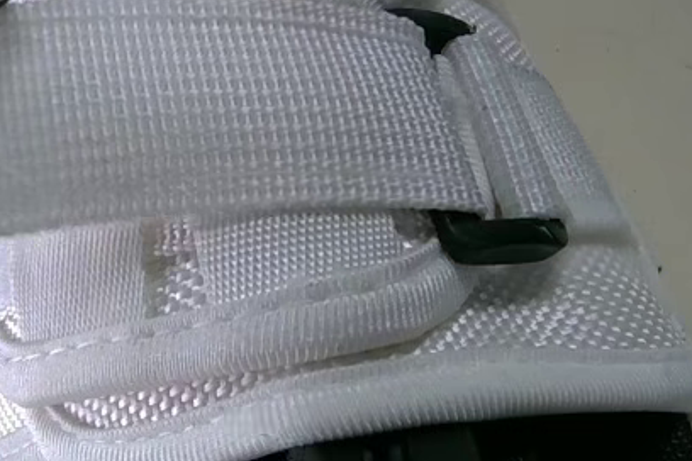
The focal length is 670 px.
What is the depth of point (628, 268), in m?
0.08
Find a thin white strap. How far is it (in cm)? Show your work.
Location: (61, 112)
Opposite edges: (98, 1), (111, 219)
Apparent span = √((111 - 98)² + (219 - 1)²) = 218 px
Real span ≈ 2.1 cm
Distance from the camera = focal length × real span / apparent span = 670 × 2.1 / 218 = 6.5 cm
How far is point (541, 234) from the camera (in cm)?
6.7
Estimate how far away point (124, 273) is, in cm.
7.0
